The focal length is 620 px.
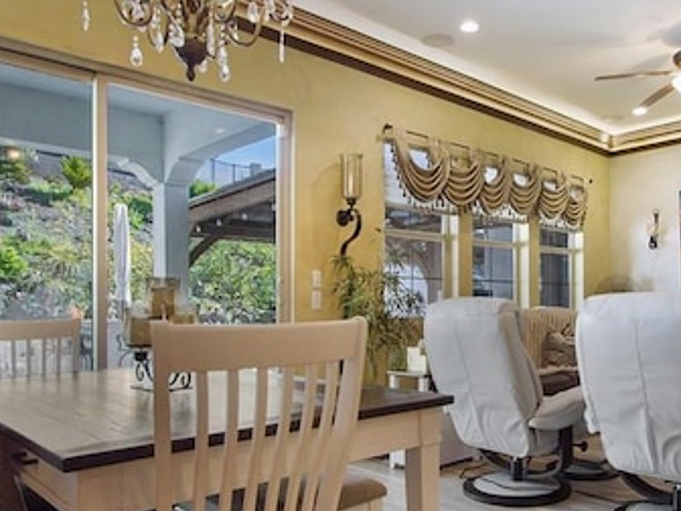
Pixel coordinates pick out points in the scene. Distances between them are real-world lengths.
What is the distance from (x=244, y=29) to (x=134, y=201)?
131 cm

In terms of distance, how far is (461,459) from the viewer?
4.10 metres

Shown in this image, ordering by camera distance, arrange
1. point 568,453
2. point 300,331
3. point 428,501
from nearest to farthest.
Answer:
point 300,331 < point 428,501 < point 568,453

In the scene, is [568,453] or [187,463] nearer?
[187,463]

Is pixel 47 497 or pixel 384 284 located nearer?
pixel 47 497

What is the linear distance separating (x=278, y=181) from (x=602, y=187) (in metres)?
4.28

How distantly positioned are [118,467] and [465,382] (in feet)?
7.15

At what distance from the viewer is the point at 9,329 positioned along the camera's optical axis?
2.60 meters

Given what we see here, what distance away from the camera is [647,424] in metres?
2.42

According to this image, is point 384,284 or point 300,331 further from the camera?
point 384,284

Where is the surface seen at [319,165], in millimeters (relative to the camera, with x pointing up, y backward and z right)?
(623, -4535, -120)

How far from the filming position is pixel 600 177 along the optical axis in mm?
6919

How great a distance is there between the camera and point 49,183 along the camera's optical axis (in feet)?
11.8

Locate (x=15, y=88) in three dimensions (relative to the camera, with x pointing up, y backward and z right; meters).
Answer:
(0.82, -3.53, -1.59)

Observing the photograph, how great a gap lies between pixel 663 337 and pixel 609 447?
2.14 ft

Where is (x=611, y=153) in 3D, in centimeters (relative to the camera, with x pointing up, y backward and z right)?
(120, -696, 316)

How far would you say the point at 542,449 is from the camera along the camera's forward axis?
120 inches

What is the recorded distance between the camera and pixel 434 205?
5224 millimetres

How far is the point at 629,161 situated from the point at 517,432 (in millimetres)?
4938

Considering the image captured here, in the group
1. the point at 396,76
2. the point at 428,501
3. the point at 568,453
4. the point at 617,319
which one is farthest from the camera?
the point at 396,76

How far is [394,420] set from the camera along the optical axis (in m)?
1.66

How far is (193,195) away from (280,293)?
82 cm

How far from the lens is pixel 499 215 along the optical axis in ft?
19.1
